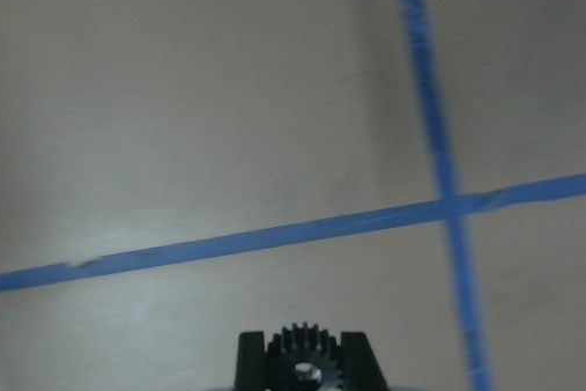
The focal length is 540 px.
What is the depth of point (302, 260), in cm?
26.5
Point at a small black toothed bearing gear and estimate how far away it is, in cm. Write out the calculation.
Pixel: (302, 356)
Edges: (266, 369), (339, 363)
Span in the image = sqrt((339 - 266)^2 + (369 - 363)^2) = 73 px
Physical span ≈ 1.9 cm
Depth = focal length * physical span / span in the image = 540 * 1.9 / 73 = 14.1 cm
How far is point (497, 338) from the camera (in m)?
0.27
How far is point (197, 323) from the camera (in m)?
0.27
